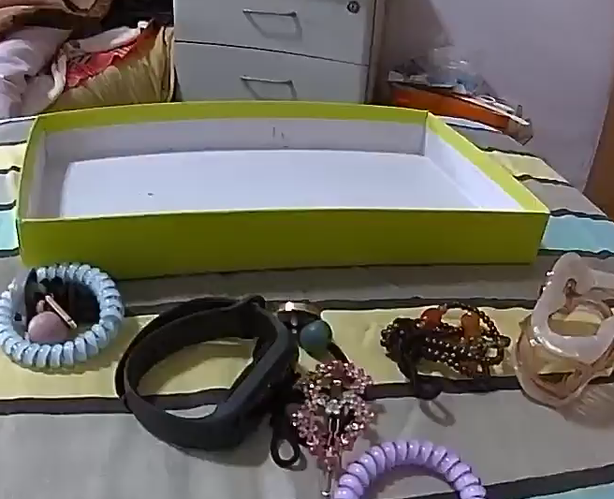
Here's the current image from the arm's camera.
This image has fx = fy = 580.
Question: Estimate how far the white nightstand at (274, 28) lies from the pink jewelled brooch at (337, 411) in the physical scene. Measure in cm. Return JSON.
Answer: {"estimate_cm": 99.1}

Question: Can you tell how far the lime-green box at (278, 239) is from the camera (cm)? Return JSON.
Answer: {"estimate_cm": 26.2}

Question: Which is closer to where the photo was taken from, the white nightstand at (274, 28) or the pink jewelled brooch at (337, 411)? Return JSON.
Answer: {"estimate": "pink jewelled brooch"}

Question: Along the viewing direction, how far away is point (116, 3) (cm)? Return JSON.
Answer: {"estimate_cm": 112.3}

